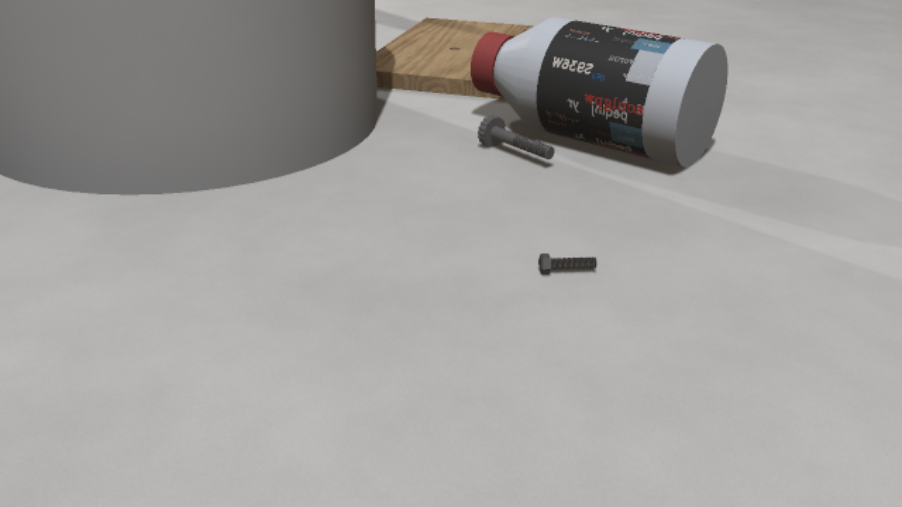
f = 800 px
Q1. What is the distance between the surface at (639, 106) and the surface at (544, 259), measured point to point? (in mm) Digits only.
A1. 106

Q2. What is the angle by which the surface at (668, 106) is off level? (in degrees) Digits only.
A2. 78

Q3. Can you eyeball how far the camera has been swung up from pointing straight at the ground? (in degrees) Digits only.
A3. 62

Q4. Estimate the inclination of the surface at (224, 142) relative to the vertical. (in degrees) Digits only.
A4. 0

